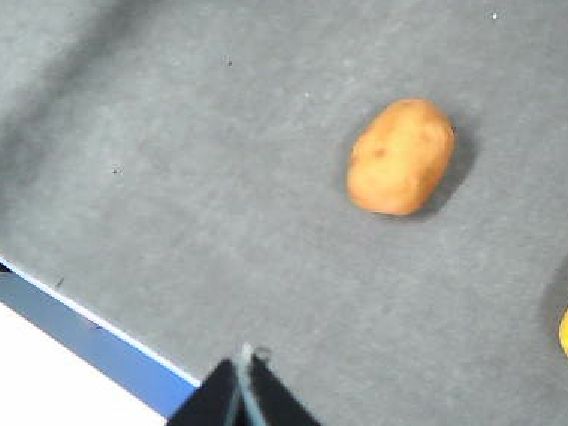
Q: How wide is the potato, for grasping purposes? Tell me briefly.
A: Approximately 6.0 centimetres.
